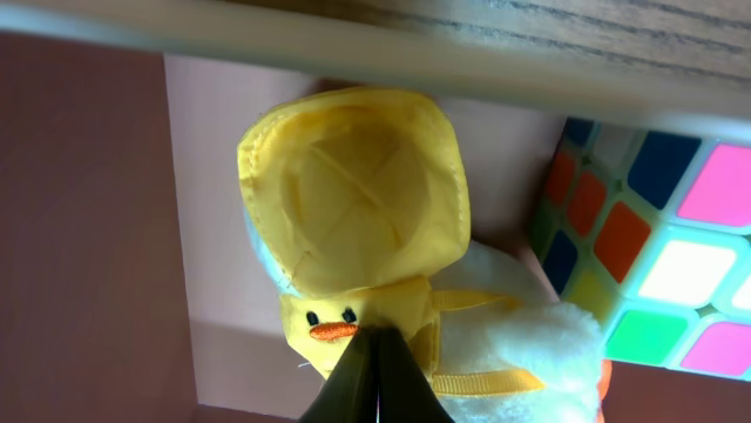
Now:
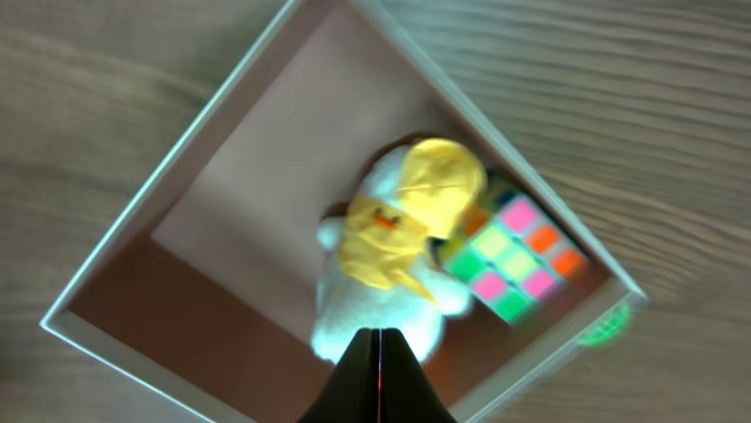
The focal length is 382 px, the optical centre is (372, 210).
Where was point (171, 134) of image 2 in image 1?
hidden
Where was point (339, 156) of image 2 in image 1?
hidden
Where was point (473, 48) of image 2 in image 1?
out of view
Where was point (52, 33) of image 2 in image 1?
out of view
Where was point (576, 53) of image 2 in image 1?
out of view
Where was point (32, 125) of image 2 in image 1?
out of view
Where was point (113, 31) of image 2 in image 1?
out of view
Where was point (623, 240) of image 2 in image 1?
out of view
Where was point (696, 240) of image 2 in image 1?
out of view
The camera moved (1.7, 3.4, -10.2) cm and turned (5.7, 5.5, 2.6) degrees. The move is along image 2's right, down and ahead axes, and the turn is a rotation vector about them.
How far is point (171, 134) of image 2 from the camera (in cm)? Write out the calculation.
In image 1: hidden, so can't triangulate
Estimated depth ≈ 22.7 cm
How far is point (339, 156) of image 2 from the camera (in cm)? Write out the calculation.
In image 1: hidden, so can't triangulate
Estimated depth ≈ 23.5 cm
